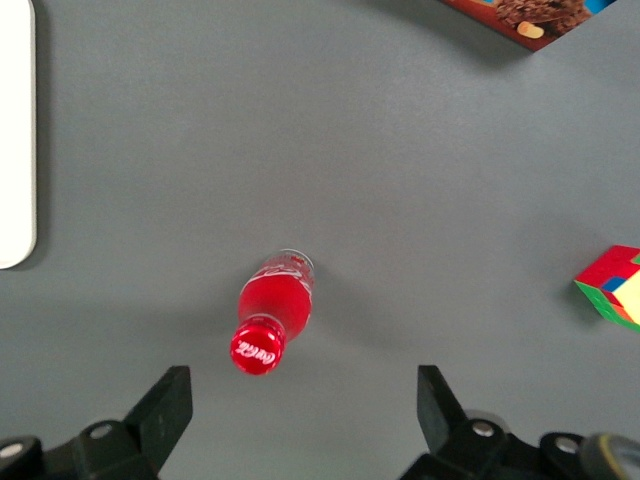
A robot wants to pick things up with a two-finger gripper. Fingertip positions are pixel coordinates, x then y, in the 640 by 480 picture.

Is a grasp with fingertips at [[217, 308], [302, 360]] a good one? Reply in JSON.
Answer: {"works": true}

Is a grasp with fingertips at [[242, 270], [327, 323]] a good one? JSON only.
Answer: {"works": false, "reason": "slips"}

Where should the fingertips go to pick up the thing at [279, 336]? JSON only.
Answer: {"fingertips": [[222, 317], [303, 345]]}

